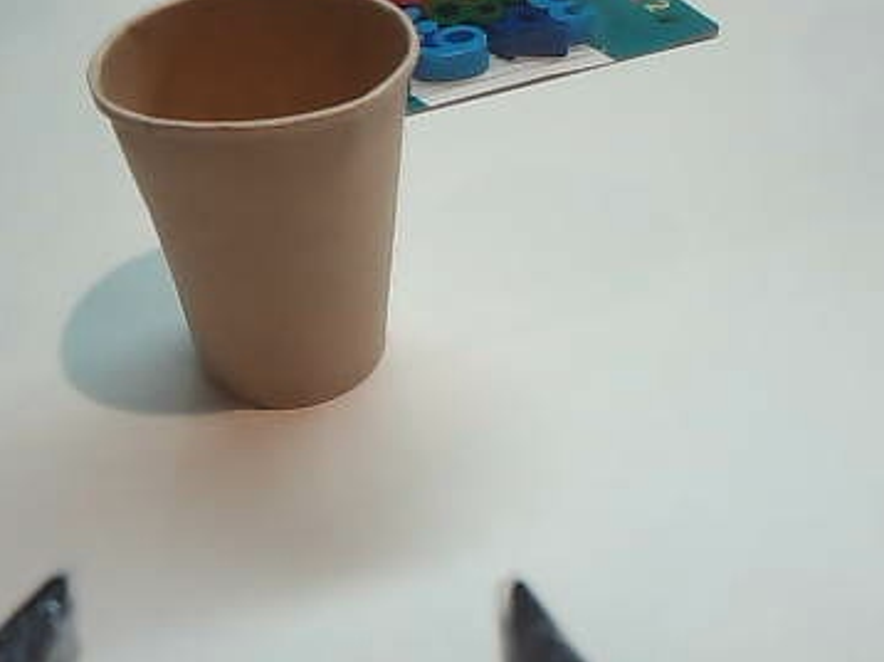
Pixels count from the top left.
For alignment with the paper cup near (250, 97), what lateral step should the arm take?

left by 1.2 in

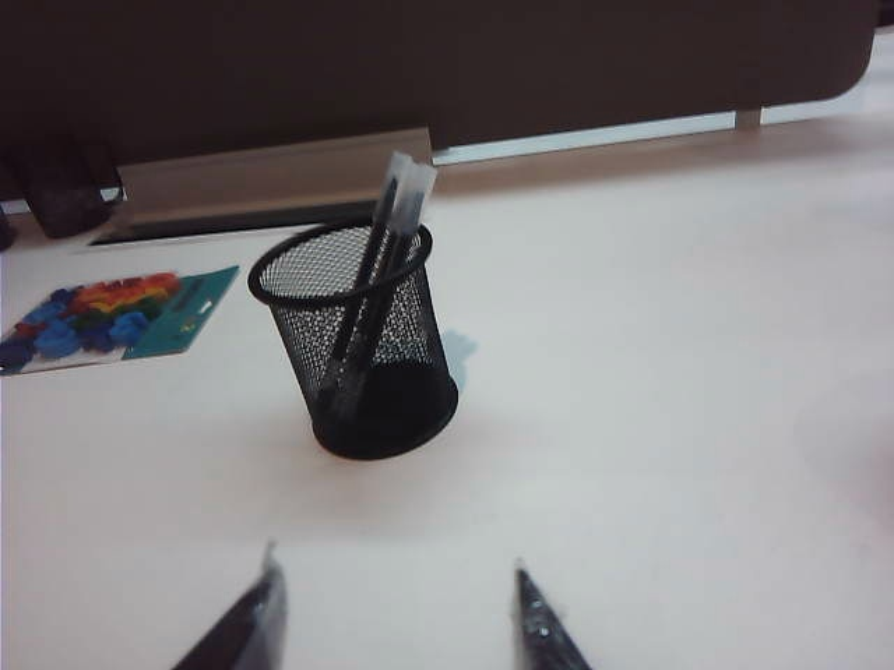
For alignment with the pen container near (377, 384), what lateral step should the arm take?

left by 1.3 in

